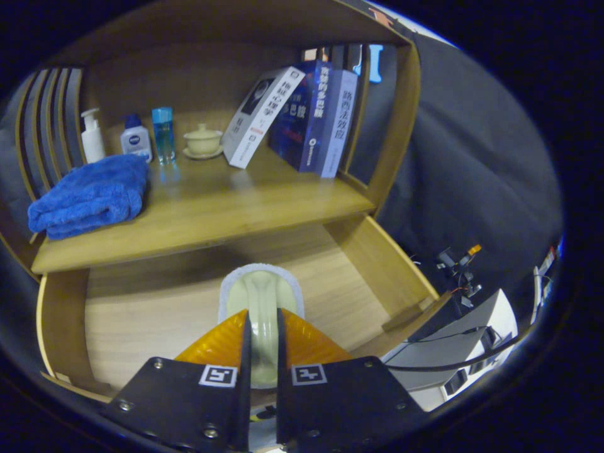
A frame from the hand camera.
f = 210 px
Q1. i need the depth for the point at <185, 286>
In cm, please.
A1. 26.4

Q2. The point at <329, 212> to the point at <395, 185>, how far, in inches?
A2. 40.7

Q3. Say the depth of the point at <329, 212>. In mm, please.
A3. 286

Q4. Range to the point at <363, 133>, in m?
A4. 0.731

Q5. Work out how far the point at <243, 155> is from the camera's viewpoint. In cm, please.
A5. 33.0

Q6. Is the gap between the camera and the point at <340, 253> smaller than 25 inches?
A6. yes

